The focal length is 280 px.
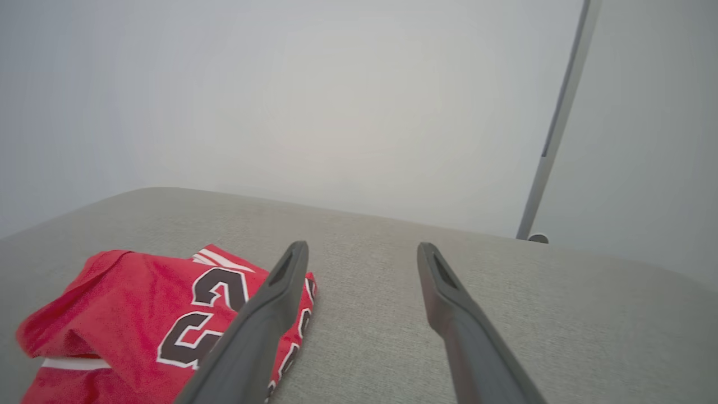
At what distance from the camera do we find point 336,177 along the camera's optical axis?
661 millimetres

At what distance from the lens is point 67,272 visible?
32.2cm

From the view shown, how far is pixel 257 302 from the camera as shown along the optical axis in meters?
0.075

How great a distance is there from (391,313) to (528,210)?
0.490 metres

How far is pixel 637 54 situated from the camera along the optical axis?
1.453 feet

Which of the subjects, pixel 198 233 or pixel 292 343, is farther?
pixel 198 233

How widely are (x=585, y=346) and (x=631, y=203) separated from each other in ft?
1.589

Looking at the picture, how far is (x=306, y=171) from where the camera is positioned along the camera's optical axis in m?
0.671

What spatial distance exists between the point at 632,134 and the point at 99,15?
113.1 centimetres

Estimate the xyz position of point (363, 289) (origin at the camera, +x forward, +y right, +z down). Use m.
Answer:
(0.305, 0.007, 0.097)

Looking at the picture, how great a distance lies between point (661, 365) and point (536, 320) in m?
0.105

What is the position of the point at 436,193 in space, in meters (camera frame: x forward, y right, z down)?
(0.626, 0.178, -0.017)

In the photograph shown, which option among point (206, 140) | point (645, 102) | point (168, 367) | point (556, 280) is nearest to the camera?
point (168, 367)

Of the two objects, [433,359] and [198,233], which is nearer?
[433,359]

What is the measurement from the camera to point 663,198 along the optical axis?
52.0 centimetres

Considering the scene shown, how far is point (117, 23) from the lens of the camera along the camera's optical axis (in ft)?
1.895

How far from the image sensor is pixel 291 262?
92 millimetres

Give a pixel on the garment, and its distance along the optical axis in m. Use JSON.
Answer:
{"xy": [134, 314], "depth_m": 0.224}
